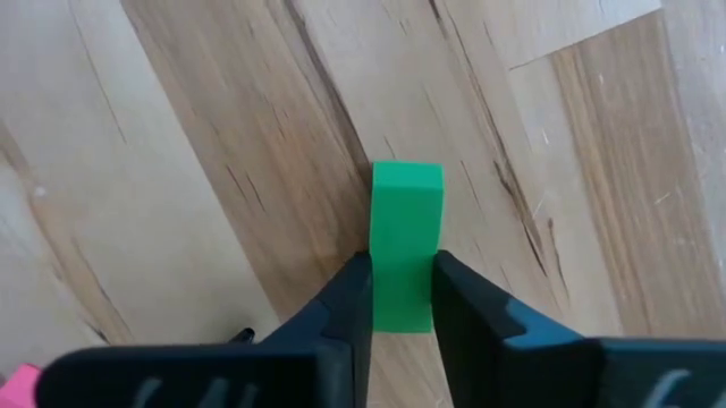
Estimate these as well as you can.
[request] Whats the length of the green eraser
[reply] 1.8in
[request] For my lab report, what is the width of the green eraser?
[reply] 0.7in
